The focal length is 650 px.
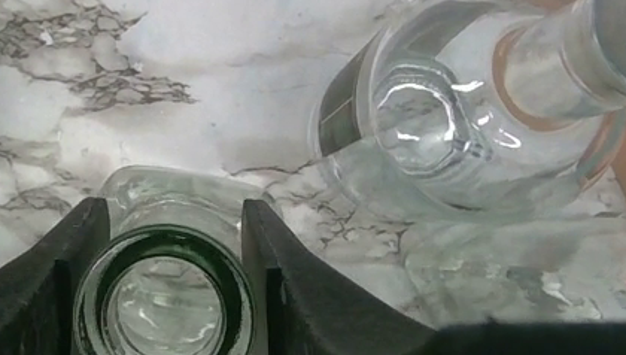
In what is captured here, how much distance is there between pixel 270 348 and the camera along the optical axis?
0.104m

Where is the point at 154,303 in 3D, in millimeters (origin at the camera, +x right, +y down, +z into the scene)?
(-26, 20, 102)

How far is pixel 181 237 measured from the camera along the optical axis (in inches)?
4.05

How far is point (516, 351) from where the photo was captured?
1.44 inches

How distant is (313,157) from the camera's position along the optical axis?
0.369 m

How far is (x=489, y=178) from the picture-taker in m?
0.237

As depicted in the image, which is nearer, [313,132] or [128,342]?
[128,342]

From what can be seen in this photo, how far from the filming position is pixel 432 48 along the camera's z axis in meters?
0.230

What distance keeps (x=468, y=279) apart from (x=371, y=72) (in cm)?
17.1

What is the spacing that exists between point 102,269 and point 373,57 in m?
0.170

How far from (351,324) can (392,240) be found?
29.6 cm

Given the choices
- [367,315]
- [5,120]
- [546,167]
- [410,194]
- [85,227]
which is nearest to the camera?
[367,315]

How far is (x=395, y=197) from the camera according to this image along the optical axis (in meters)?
0.276

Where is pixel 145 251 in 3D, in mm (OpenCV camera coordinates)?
(-27, 12, 102)

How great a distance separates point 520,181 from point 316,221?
150 mm

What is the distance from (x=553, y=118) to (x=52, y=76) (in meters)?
0.262

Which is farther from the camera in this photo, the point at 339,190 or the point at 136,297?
the point at 339,190

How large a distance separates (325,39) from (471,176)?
0.536ft

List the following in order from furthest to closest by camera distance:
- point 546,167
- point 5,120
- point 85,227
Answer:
point 5,120, point 546,167, point 85,227

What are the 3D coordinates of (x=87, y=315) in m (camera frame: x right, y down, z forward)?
(-0.036, 0.022, 0.100)

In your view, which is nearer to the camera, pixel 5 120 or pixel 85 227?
pixel 85 227

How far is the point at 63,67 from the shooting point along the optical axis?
13.66 inches

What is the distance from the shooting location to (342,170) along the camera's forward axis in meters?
0.317
